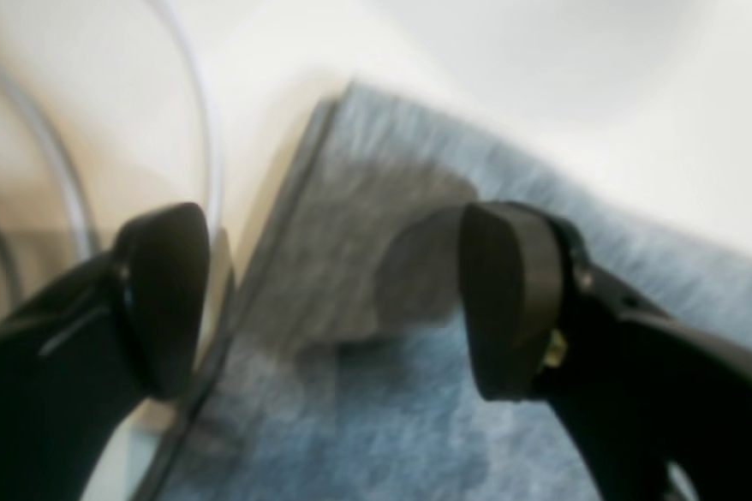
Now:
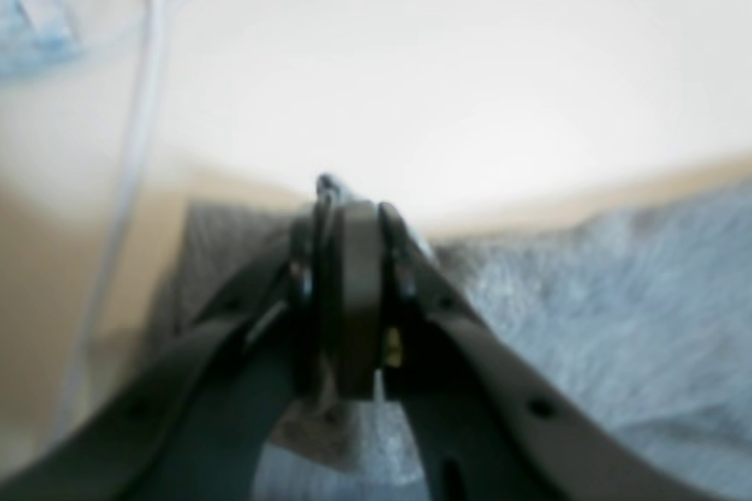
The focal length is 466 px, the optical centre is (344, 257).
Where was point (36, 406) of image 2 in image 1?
out of view
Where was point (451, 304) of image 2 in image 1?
on the gripper
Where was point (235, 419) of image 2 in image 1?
on the gripper
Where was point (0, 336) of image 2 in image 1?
out of view
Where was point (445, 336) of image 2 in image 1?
on the gripper
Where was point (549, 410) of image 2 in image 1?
on the gripper
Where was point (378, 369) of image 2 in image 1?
on the gripper
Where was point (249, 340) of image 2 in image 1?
on the gripper
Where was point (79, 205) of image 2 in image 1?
out of view
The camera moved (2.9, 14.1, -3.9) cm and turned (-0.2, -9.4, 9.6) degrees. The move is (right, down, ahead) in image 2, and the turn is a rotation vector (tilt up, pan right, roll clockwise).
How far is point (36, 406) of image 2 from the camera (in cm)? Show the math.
In image 1: out of view, so can't triangulate
Depth by eye ~ 18.3 cm
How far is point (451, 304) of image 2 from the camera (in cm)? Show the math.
In image 1: it moves with the camera, so can't triangulate
Depth by eye ~ 8.8 cm
